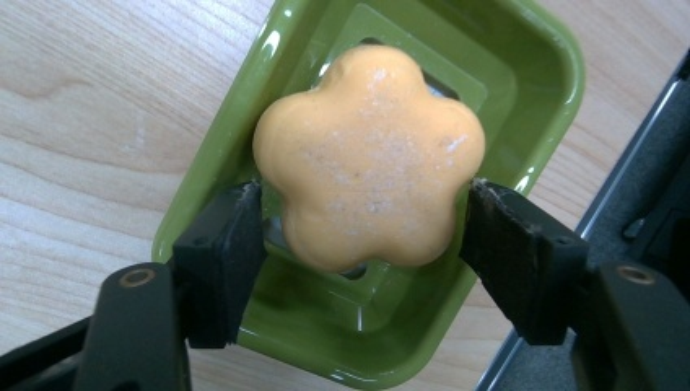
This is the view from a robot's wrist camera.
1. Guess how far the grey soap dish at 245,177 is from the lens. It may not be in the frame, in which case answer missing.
missing
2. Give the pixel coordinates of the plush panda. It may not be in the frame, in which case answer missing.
missing
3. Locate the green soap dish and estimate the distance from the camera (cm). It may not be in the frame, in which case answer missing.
554,74, 11.0 centimeters
